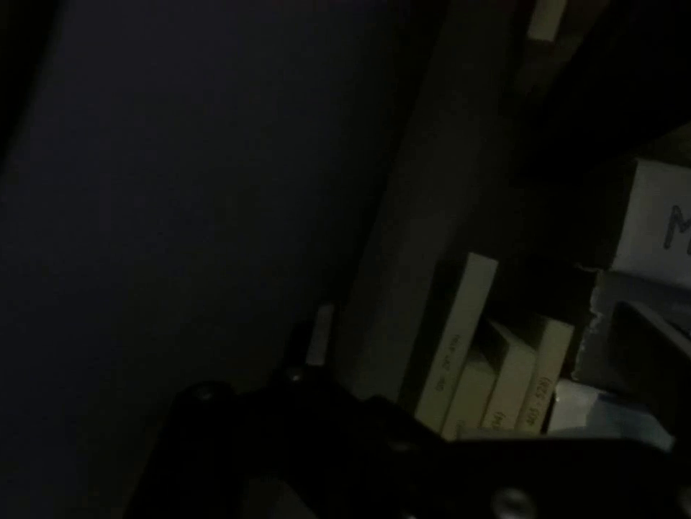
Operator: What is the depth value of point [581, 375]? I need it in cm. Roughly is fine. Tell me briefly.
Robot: Relative to the camera, point [581, 375] sits at a depth of 16 centimeters.
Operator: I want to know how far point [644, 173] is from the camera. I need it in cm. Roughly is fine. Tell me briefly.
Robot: Along the camera's viewing axis, point [644, 173] is 16 centimeters out.
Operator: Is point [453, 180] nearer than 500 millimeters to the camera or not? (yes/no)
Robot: Yes.
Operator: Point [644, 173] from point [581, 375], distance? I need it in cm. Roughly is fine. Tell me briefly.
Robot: The direct distance between point [644, 173] and point [581, 375] works out to 7 centimeters.
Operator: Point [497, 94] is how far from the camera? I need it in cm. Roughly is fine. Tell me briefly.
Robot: In camera coordinates, point [497, 94] has a depth of 32 centimeters.
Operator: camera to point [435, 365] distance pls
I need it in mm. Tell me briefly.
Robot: Point [435, 365] lies at roughly 166 millimeters from the camera.
